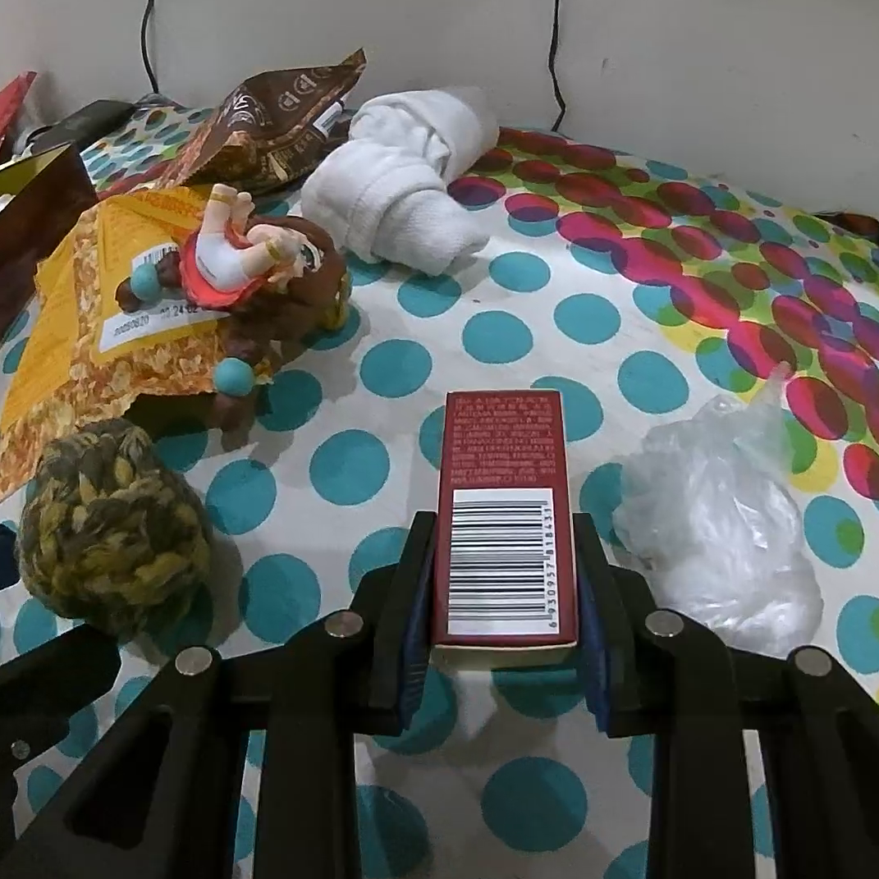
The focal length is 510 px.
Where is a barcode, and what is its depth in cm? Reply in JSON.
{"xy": [501, 529], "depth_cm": 10.2}
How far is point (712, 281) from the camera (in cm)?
19.7
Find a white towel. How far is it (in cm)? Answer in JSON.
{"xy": [378, 192], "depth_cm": 16.4}
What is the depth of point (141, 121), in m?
0.330
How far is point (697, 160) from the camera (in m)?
0.257
